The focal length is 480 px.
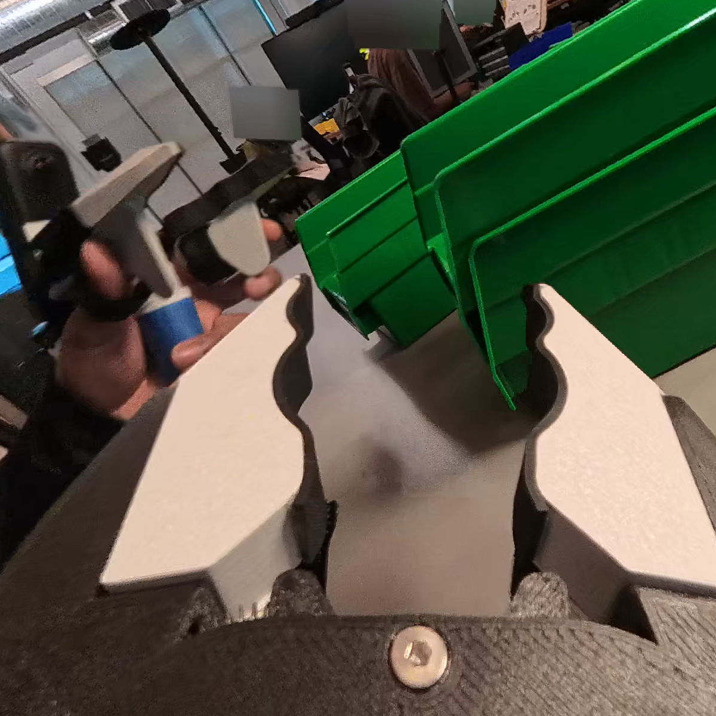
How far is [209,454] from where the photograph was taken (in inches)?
3.25

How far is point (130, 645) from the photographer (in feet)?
0.20

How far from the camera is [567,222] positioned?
151 millimetres

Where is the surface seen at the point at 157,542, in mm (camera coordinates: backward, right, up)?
(-71, -26, -24)

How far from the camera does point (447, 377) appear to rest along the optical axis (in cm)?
28.9

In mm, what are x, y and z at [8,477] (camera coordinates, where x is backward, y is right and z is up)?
(-343, -214, -73)

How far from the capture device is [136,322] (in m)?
0.30

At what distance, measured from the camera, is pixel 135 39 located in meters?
3.09

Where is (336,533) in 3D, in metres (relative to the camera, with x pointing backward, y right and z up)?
(-0.245, -0.007, -0.085)

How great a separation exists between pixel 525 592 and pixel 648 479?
0.095 ft

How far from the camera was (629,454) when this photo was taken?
7.5cm

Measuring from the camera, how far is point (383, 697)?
0.164 feet

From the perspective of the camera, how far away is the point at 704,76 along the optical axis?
0.13 meters
